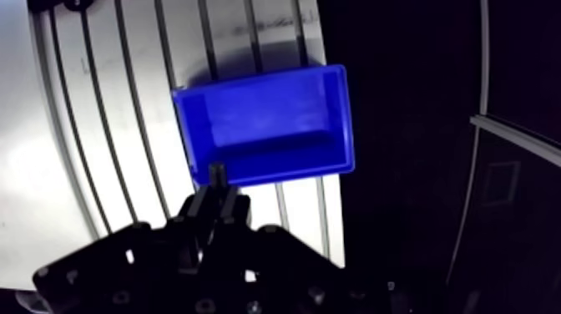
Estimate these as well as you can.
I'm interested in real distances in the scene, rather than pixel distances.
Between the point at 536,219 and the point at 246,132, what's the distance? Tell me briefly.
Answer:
approx 183.6 cm
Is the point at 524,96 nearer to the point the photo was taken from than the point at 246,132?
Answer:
No.
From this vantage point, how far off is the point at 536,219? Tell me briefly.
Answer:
Close to 135.6 cm.
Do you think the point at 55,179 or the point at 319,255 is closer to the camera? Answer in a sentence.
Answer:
That would be the point at 319,255.
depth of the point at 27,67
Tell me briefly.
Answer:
31.1 cm or so.
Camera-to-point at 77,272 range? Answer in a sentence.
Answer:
It's roughly 9.7 cm from the lens.
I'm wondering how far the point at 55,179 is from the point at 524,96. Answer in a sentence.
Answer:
The distance is about 165.3 cm.
